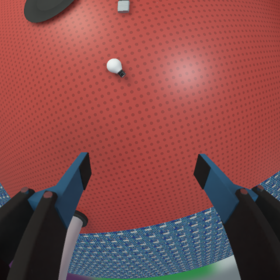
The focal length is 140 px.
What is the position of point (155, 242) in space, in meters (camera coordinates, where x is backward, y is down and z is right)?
(-1.848, 1.615, 0.260)

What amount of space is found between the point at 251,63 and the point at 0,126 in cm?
81.5

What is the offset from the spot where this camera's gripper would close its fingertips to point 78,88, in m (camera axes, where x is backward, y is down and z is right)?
(-0.193, -0.140, -0.146)

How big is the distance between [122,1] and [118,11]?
31 millimetres

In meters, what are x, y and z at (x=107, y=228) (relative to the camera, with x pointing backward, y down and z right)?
(-0.470, 0.345, -0.123)

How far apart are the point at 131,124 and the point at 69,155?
0.653ft

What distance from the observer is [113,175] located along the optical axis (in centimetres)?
37.8

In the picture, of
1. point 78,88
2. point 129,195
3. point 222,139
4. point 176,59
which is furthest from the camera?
point 129,195

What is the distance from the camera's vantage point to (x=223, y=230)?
1.808m

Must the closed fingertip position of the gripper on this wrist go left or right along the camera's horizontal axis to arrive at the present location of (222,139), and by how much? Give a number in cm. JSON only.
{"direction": "right", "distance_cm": 21.8}

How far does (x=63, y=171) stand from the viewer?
1.242 feet

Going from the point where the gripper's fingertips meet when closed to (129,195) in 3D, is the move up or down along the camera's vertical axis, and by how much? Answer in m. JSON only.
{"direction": "down", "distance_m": 0.148}

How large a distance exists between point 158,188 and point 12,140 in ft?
1.669

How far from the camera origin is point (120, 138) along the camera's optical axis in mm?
340

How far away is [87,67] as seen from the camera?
28.1cm

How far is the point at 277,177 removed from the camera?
1.454 metres

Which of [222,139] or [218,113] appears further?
[222,139]

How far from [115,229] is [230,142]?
500mm

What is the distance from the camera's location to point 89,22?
0.239 metres

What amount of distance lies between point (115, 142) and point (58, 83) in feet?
0.687

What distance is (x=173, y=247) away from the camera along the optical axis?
1.941 metres

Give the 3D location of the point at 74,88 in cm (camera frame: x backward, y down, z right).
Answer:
(-29.7, -12.3, -15.5)

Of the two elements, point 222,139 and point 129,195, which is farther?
point 129,195

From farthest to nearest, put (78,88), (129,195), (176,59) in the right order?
(129,195), (78,88), (176,59)

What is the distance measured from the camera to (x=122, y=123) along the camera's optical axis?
0.327 metres

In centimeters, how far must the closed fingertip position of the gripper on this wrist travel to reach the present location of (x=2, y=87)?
51.4

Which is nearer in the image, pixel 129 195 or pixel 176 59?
pixel 176 59
